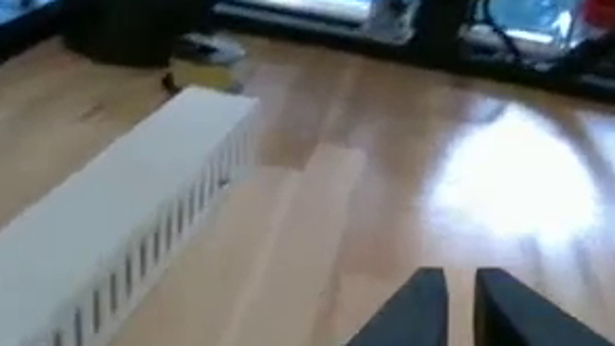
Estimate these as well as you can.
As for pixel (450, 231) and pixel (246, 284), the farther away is pixel (450, 231).
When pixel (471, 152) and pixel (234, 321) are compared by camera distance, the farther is pixel (471, 152).
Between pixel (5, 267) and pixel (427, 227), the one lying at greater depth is pixel (427, 227).
